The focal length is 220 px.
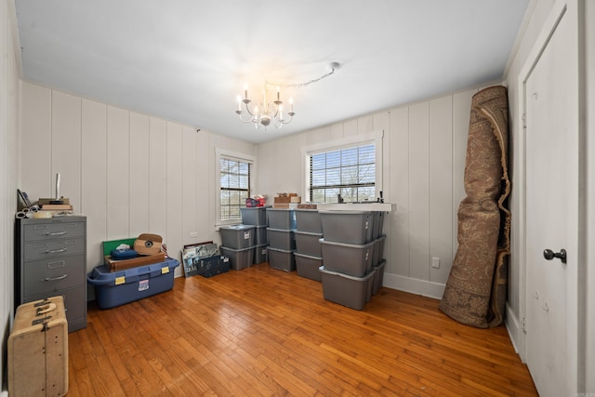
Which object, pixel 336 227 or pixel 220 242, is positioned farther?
pixel 220 242

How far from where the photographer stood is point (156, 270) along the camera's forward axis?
9.56ft

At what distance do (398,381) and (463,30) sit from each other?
268cm

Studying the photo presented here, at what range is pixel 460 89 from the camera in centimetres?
265

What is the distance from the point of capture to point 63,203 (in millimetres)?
2396

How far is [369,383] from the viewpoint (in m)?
1.49

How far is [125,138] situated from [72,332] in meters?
2.42

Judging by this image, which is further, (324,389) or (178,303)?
(178,303)

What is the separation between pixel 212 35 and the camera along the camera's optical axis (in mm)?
1763

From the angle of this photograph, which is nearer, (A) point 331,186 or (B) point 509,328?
(B) point 509,328

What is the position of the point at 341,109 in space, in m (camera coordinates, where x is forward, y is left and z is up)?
(3.23, -0.66, 1.33)

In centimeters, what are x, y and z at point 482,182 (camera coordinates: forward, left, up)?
(222, -189, 16)

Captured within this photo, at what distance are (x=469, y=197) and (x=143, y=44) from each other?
3464 millimetres

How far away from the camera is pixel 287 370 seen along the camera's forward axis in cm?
161

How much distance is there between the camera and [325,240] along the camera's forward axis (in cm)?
279

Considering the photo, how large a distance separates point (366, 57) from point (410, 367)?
264 centimetres

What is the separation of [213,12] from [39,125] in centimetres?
258

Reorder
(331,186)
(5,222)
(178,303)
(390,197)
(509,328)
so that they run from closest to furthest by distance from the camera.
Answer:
1. (5,222)
2. (509,328)
3. (178,303)
4. (390,197)
5. (331,186)

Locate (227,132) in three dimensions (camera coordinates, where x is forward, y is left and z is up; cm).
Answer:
(424, 137, 129)

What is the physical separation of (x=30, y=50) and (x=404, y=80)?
3.63 meters

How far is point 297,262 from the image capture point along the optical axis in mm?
3670

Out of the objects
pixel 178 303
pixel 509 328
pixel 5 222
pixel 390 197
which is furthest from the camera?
pixel 390 197

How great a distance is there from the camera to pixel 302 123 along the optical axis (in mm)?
3805
